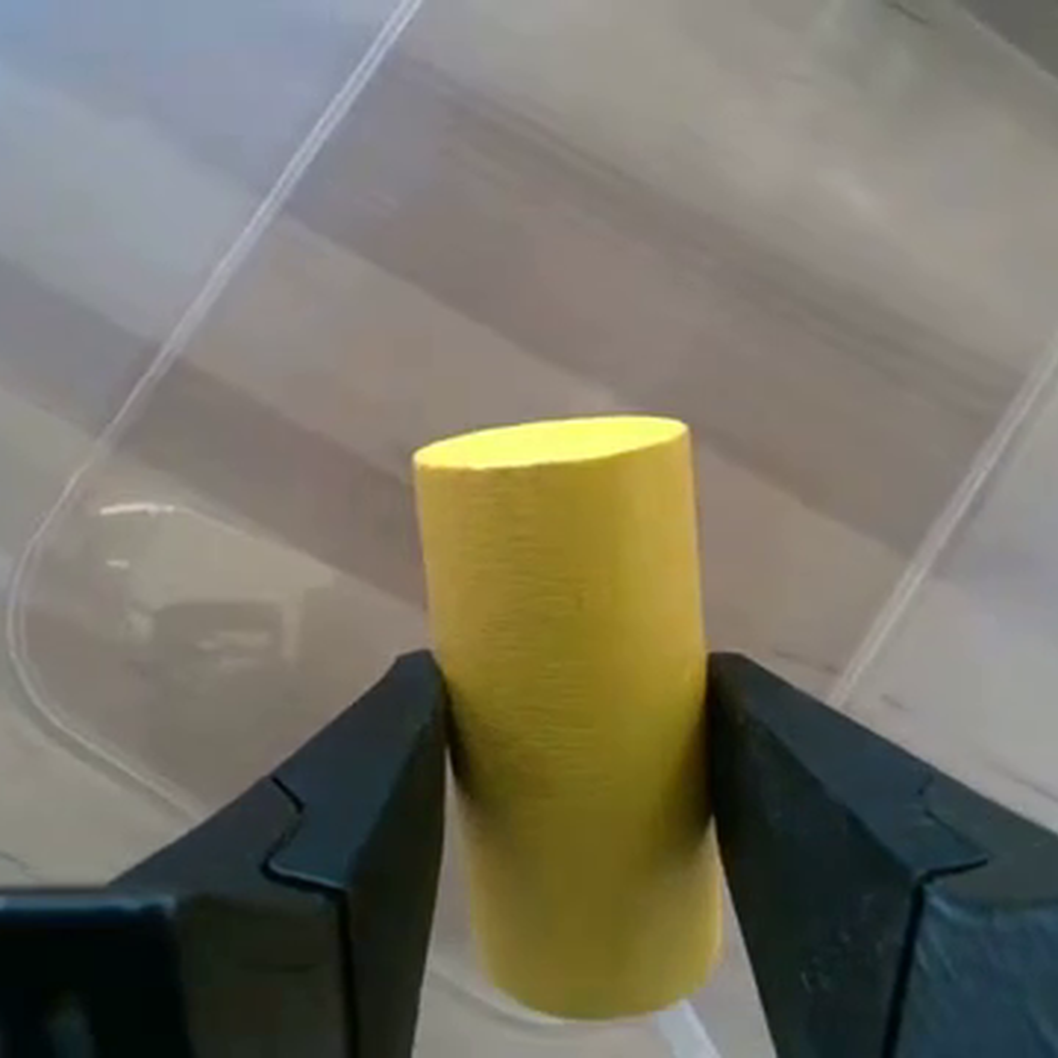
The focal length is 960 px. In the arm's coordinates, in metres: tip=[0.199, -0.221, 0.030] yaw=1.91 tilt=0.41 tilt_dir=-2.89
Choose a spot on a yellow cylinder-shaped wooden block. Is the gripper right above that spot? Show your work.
Yellow cylinder-shaped wooden block: pixel (562, 700)
Where the gripper would land: (581, 692)
Gap right in the image ≈ -0.003 m
Gap up in the image ≈ 0.001 m
Image right, in the arm's axes = (cos(yaw), sin(yaw)) = (cos(1.91), sin(1.91)) = (-0.333, 0.943)
Image up, in the arm's axes = (-sin(yaw), cos(yaw)) = (-0.943, -0.333)
Move = gap right * image right + gap up * image up = -0.003 * (-0.333, 0.943) + 0.001 * (-0.943, -0.333) = (0.000, -0.003) m
New position = tip + move = (0.199, -0.221) + (0.000, -0.003) = (0.199, -0.224) m
Length of the move = sqrt(0.000^2 + (-0.003)^2) = 0.003 m
Lined up (within 0.02 m)? 0.003 < 0.02, so yes
